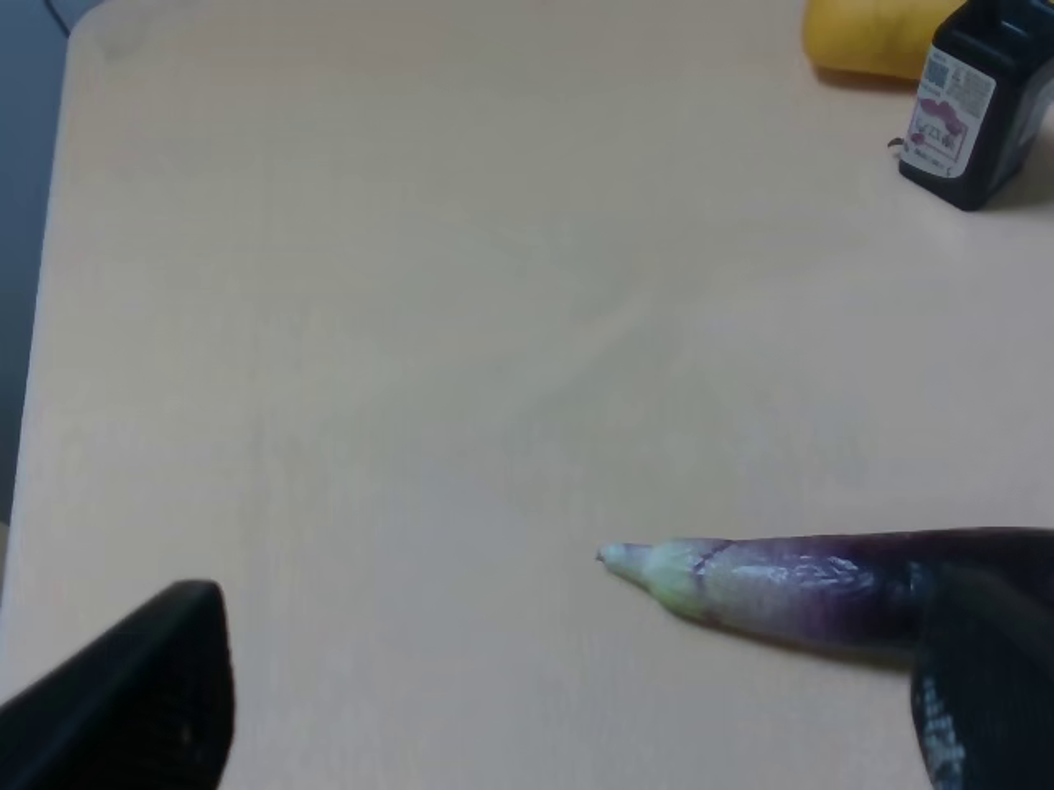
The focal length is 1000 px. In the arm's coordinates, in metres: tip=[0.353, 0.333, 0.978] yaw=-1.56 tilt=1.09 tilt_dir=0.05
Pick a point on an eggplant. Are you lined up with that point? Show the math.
Eggplant: pixel (791, 590)
Going straight down, the gripper lands: below the picture
Gap right in the picture ~ 0.059 m
Gap up in the picture ~ 0.088 m
Picture right, in the arm's axes = (cos(yaw), sin(yaw)) = (cos(-1.56), sin(-1.56)) = (0.011, -1.000)
Picture up, in the arm's axes = (-sin(yaw), cos(yaw)) = (1.000, 0.011)
Move = gap right * picture right + gap up * picture up = 0.059 * (0.011, -1.000) + 0.088 * (1.000, 0.011) = (0.089, -0.058) m
Goal = tip + move = (0.353, 0.333) + (0.089, -0.058) = (0.442, 0.275) m
Distance to move = sqrt(0.089**2 + (-0.058)**2) = 0.106 m
Lined up (within 0.02 m)? 0.106 >= 0.02, so no
